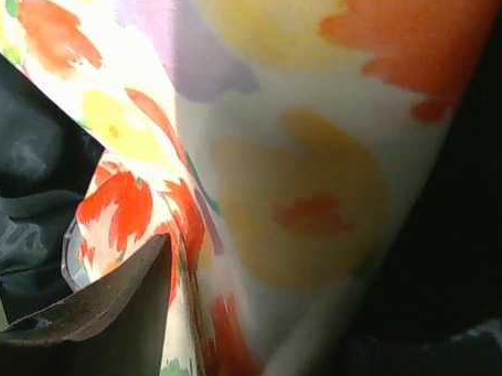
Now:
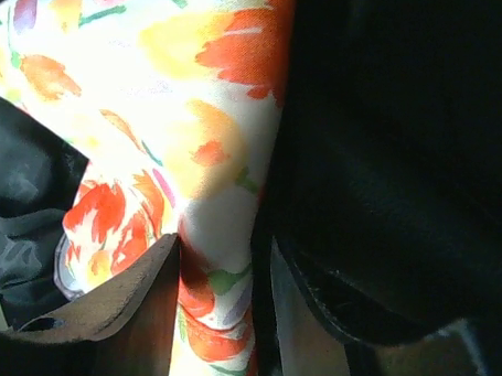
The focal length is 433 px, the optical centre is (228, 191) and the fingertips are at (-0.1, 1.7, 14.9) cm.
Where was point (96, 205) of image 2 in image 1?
[116, 198]
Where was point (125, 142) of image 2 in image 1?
[159, 139]
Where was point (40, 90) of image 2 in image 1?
[44, 52]
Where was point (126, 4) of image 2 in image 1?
out of view
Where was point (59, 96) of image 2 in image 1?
[70, 63]
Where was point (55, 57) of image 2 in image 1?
[65, 4]
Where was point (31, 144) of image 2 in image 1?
[39, 113]
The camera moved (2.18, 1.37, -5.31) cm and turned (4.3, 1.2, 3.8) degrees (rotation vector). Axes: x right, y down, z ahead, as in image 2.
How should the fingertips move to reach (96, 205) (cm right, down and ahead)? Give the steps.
Match in image 1: (116, 198)
Lens distortion: small
Corrected for the turn = (116, 198) rotated by (-4.3, -1.2, -3.8) degrees = (108, 239)
Disparity in y = 239 − 205 = 34 px
Pixels from centre = 239 − 191 = 48 px
Depth = (focal length × move down − pixels from centre × move ahead) ÷ disparity = (433 × 1.37 − 48 × (-5.31)) ÷ 34 = (593.21 − (-254.88)) ÷ 34 = 848.09 ÷ 34 = 24.9 cm
Right of the camera = (x − centre x) × depth ÷ focal length = (96 − 228) × 24.9 ÷ 433 = -7.6 cm
Down from the camera = (y − centre y) × depth ÷ focal length = (205 − 191) × 24.9 ÷ 433 = 0.8 cm
Offset = (right, down, depth) − fingertips = (-7.6, 0.8, 24.9) − (-0.1, 1.7, 14.9) = (-7.5, -0.9, 10.0) cm
Between the fingers? no
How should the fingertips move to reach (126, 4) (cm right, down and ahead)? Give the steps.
Match in image 1: out of view, so can't triangulate
Depth ≈ 13.0 cm
Right of the camera = (x − centre x) × depth ÷ focal length = (126 − 228) × 13.0 ÷ 433 = -3.1 cm
Down from the camera = (y − centre y) × depth ÷ focal length = (4 − 191) × 13.0 ÷ 433 = -5.6 cm
Offset = (right, down, depth) − fingertips = (-3.1, -5.6, 13.0) − (-0.1, 1.7, 14.9) = (-3.0, -7.3, -1.9) cm
Between the fingers? no
